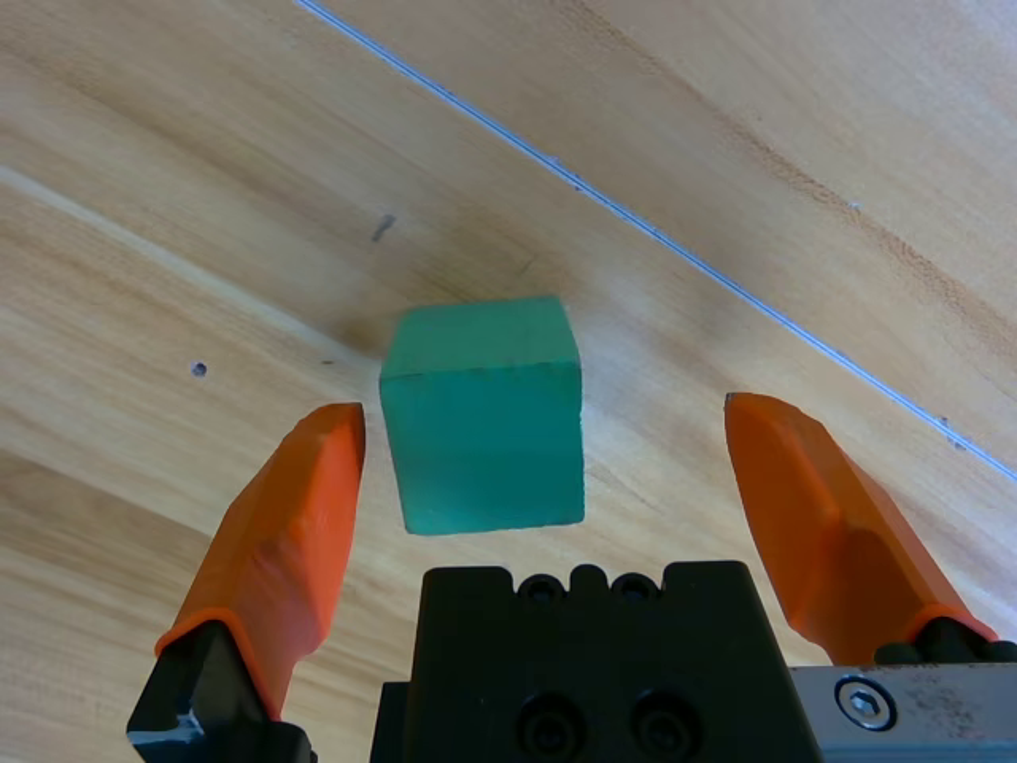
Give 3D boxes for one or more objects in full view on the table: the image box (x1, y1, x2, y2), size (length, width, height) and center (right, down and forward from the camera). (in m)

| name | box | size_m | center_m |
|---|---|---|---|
| green cube block | [380, 297, 585, 536] | [0.040, 0.039, 0.041] | [-0.005, 0.005, 0.148] |

